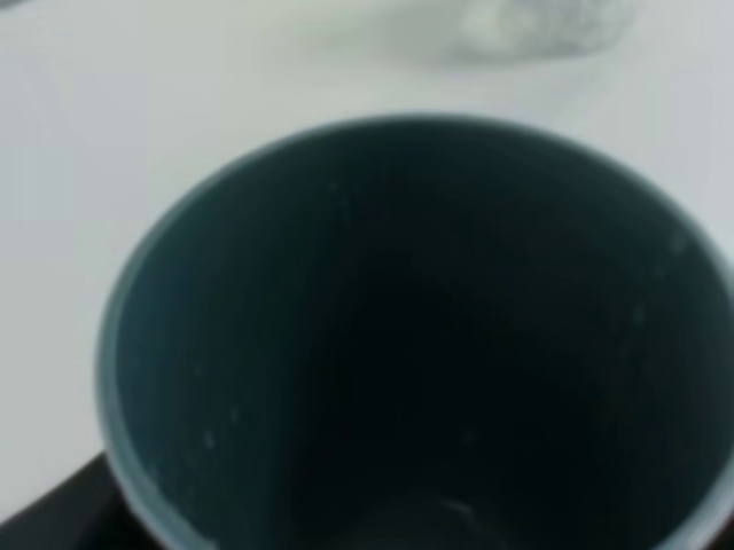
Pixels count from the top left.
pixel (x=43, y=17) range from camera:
38cm
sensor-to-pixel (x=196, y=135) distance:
32cm
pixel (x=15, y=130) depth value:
32cm
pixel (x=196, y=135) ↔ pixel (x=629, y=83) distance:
20cm
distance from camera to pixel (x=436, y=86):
33cm
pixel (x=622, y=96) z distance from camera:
32cm
